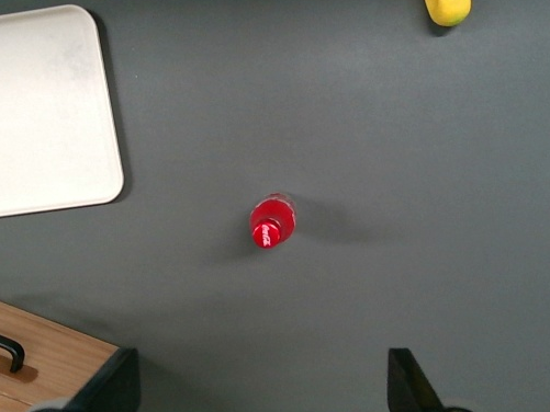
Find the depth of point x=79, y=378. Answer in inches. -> About 21.5 inches from the camera.
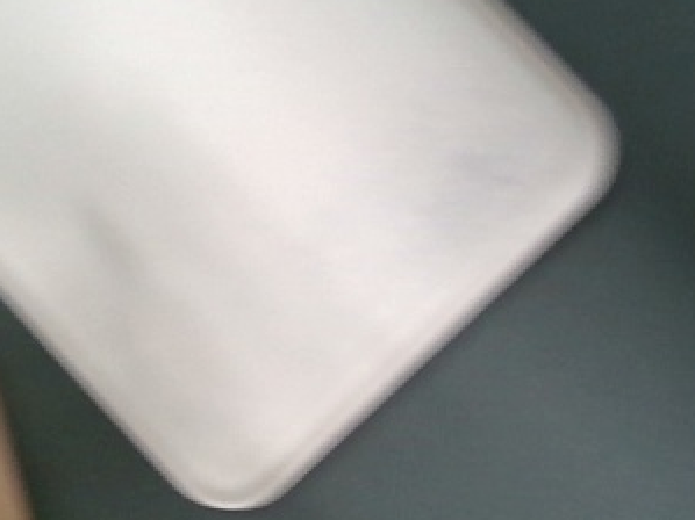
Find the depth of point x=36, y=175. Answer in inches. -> About 18.2 inches from the camera.
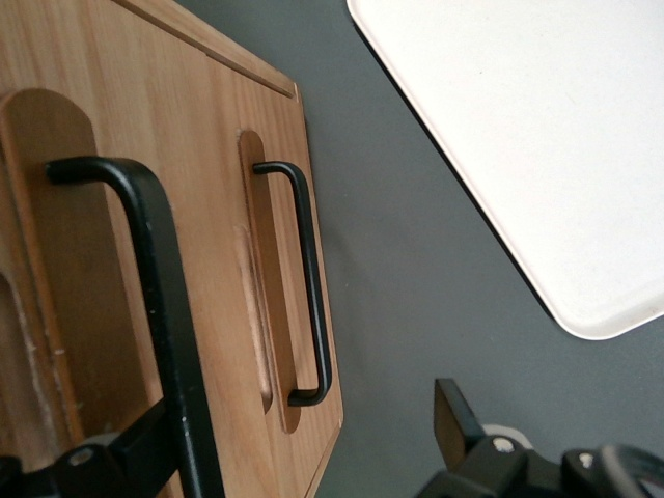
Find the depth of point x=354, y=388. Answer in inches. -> About 16.6 inches from the camera.
